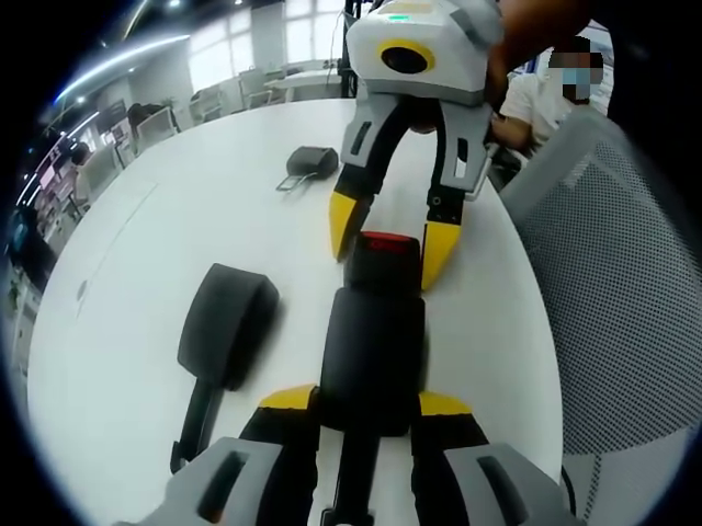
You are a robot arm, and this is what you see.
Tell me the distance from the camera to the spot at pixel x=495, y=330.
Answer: 14.3 cm.
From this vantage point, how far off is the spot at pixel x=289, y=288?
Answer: 15.8 cm.
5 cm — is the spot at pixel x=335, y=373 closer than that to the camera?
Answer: Nope.
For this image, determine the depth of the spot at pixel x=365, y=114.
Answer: 13.1 cm.
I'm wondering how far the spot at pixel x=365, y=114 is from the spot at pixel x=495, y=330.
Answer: 17.7 cm.
